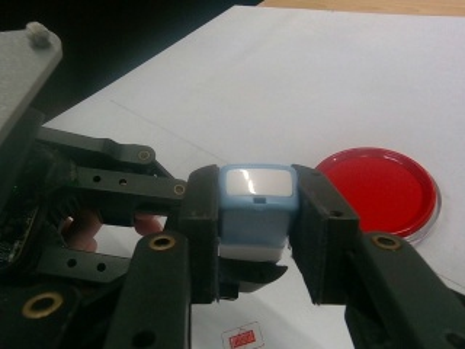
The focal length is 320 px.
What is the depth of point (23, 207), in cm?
10.7
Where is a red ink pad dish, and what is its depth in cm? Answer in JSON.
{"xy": [388, 188], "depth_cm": 19.9}
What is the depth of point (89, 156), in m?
0.128
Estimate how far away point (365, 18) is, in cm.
39.4
